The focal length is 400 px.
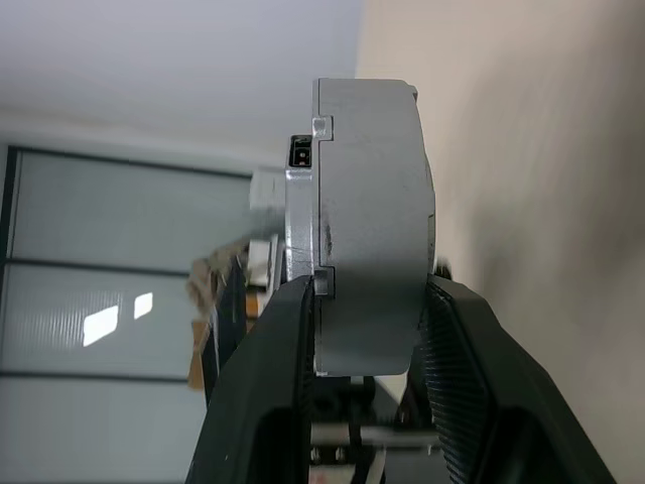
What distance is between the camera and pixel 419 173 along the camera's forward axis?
0.10 meters

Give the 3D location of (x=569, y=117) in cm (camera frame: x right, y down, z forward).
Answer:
(11.4, -5.7, 18.1)

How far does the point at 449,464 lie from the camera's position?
7.5 centimetres

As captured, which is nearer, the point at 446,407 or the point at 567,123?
the point at 446,407

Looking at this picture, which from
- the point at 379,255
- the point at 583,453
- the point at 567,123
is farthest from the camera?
the point at 567,123

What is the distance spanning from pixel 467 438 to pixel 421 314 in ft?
0.10

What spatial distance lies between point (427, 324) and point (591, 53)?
16.2 centimetres

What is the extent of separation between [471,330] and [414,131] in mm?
54

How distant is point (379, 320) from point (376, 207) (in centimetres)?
2.7

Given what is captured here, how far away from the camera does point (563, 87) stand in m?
0.19

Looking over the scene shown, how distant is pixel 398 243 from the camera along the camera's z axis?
90 millimetres

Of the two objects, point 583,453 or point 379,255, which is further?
point 379,255

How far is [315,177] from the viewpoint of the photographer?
0.09 meters

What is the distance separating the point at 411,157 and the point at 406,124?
12mm

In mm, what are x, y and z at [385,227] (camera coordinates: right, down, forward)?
(15, -3, 90)

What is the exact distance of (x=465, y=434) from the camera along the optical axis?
0.07 meters

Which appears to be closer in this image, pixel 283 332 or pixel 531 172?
pixel 283 332

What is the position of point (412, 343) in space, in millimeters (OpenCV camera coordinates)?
(23, 25, 100)

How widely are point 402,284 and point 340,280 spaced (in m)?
0.01

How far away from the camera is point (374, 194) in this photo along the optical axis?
0.09 metres

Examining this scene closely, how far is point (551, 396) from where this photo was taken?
0.204 feet

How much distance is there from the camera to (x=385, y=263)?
90 millimetres

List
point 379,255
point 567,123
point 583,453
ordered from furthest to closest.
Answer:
point 567,123 → point 379,255 → point 583,453
